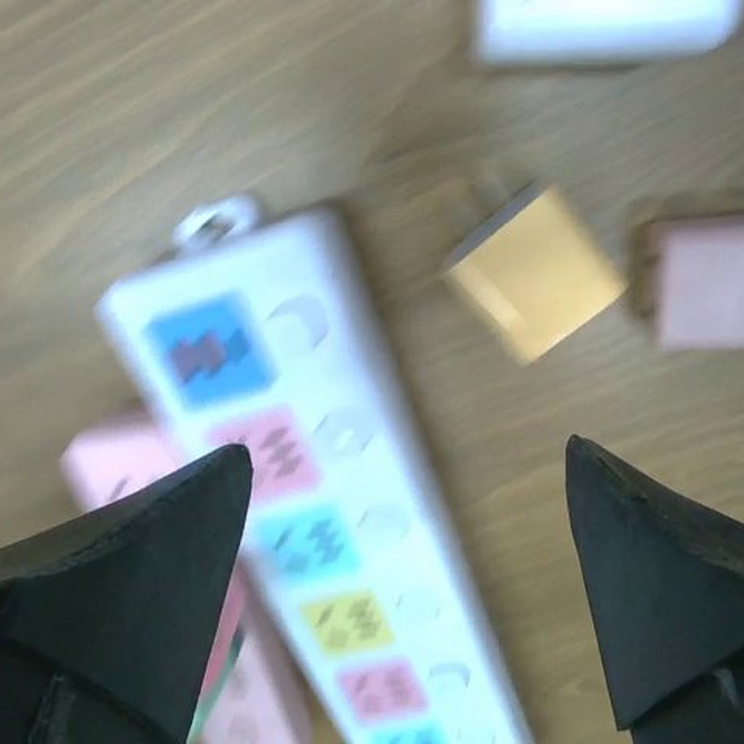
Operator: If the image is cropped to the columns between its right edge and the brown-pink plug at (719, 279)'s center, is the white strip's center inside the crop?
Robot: no
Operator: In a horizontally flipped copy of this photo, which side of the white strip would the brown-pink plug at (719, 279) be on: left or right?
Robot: left
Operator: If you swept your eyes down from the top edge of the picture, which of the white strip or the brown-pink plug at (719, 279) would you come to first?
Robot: the brown-pink plug
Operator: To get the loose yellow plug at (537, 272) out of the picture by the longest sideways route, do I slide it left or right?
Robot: left
